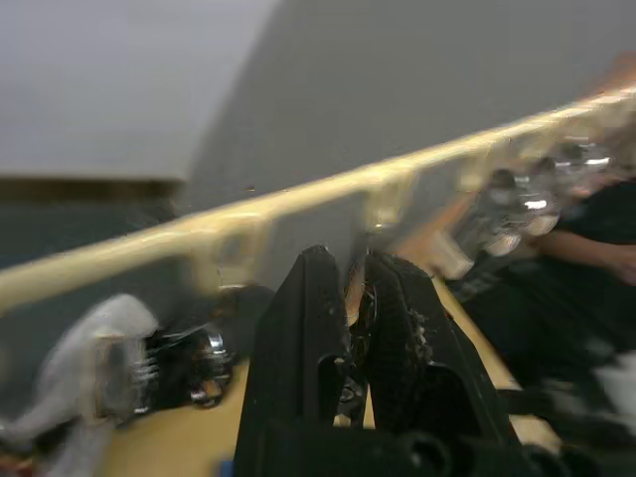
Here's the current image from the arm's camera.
The distance between the camera and the spot at (421, 302) comes out to 0.07m.
In the real scene, the spot at (374, 382) and the spot at (523, 180) are separated by 0.10m, point to point.
The spot at (465, 347) appears at a camera distance of 0.07m.
The actual distance between the spot at (500, 238) and the spot at (302, 280) is close to 0.10m.
The distance from the camera to the spot at (374, 382) is 0.08m.
Along the optical axis, the spot at (523, 180) is offset behind the spot at (302, 280) by 0.06m.
The camera is separated from the spot at (470, 178) by 0.12m.
